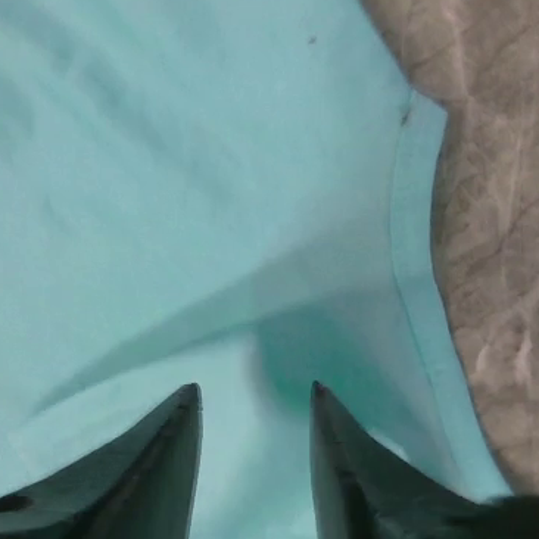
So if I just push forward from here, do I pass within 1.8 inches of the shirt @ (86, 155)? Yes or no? No
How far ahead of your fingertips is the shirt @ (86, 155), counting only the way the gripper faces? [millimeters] That'd be 136 millimeters.
